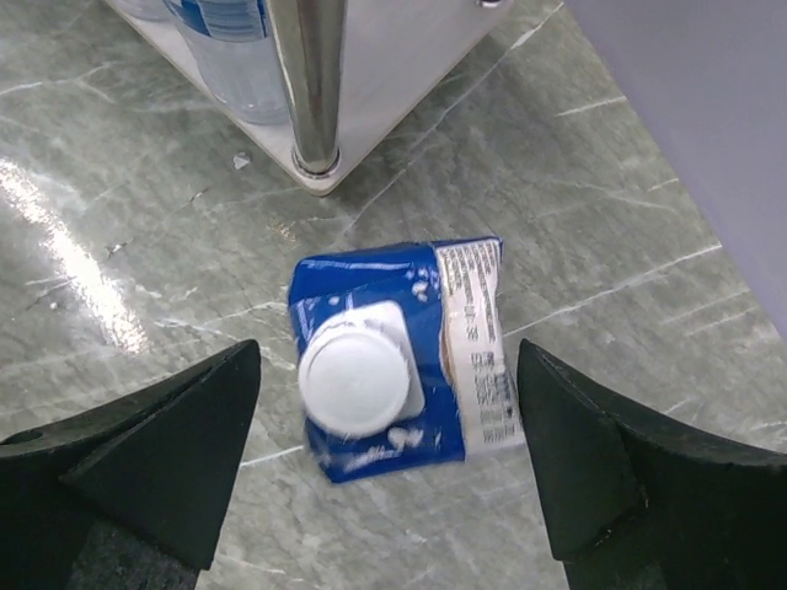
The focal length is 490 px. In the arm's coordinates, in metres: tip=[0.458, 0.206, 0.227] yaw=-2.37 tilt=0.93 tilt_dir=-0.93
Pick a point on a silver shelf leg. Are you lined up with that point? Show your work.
Silver shelf leg: at (308, 27)
Spot straight below the gripper: (385, 352)
Error right in the picture ≈ -0.024 m
Error up in the picture ≈ 0.094 m
Picture right, in the arm's axes = (cos(yaw), sin(yaw)) = (cos(-2.37), sin(-2.37)) = (-0.717, -0.697)
Picture up, in the arm's axes = (-sin(yaw), cos(yaw)) = (0.697, -0.717)
Move = error right × picture right + error up × picture up = -0.024 × (-0.717, -0.697) + 0.094 × (0.697, -0.717) = (0.083, -0.051) m
Target = tip + move = (0.458, 0.206) + (0.083, -0.051) = (0.541, 0.155) m
Length of the move = √(0.083² + (-0.051)²) = 0.097 m
Lined up (within 0.02 m)? 0.097 ≥ 0.02, so no
